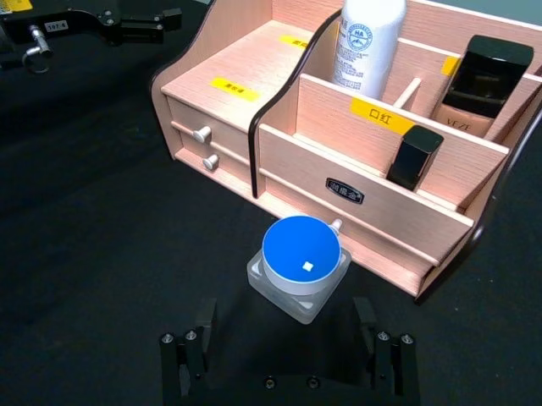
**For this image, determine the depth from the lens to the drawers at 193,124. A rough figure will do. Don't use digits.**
Thirty-one centimetres.

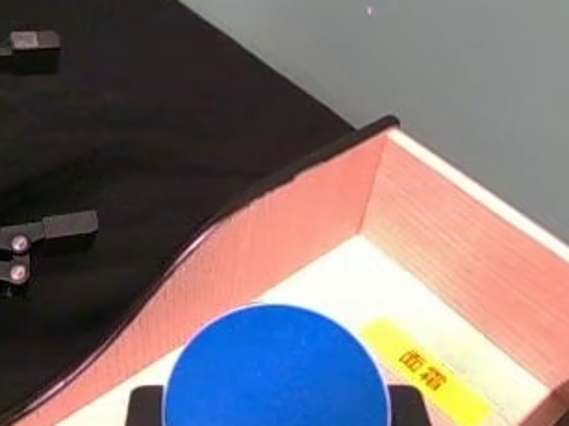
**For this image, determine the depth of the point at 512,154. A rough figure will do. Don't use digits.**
Forty-two centimetres.

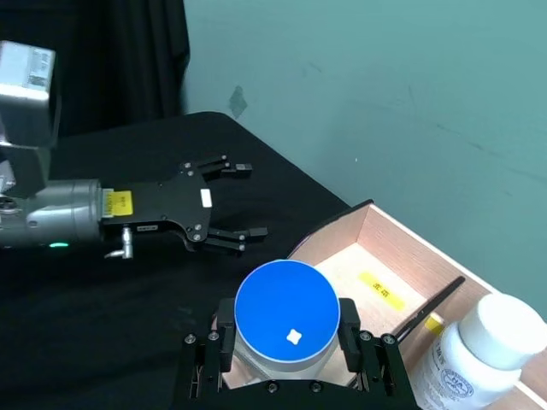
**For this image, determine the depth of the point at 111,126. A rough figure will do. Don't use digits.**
Ninety-two centimetres.

